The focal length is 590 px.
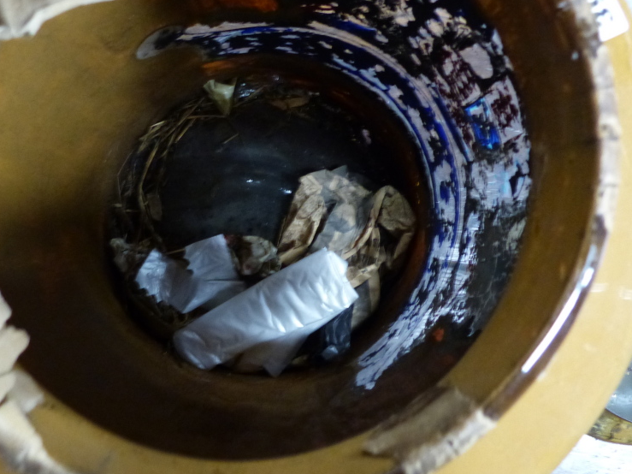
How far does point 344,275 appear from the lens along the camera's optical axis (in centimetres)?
55

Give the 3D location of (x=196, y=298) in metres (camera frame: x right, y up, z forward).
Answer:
(-0.12, -0.06, 0.58)

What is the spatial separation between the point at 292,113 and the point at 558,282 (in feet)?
1.34

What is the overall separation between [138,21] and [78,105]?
0.08 metres

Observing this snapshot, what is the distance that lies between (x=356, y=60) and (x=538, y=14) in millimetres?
254

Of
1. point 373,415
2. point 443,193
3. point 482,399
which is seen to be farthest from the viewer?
point 443,193

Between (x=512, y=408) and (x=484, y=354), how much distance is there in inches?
1.1

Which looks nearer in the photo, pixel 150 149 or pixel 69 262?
pixel 69 262

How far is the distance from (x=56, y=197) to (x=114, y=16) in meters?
0.15

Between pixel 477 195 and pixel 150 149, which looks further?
pixel 150 149

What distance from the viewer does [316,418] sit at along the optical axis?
1.34 ft

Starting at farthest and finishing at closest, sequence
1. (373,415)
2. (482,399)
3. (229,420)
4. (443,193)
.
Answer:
(443,193)
(229,420)
(373,415)
(482,399)

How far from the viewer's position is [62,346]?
395 mm

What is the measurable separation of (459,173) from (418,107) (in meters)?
0.07

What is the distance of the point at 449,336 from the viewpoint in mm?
405

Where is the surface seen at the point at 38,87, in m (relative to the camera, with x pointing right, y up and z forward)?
(-0.19, 0.10, 0.39)

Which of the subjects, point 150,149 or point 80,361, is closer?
point 80,361

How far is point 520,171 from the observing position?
375mm

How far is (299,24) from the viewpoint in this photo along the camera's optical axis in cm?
51

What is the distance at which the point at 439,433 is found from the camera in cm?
26

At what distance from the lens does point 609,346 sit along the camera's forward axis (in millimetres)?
300

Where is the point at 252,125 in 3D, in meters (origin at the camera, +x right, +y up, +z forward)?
(-0.07, 0.12, 0.63)

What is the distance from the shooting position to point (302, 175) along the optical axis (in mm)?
630
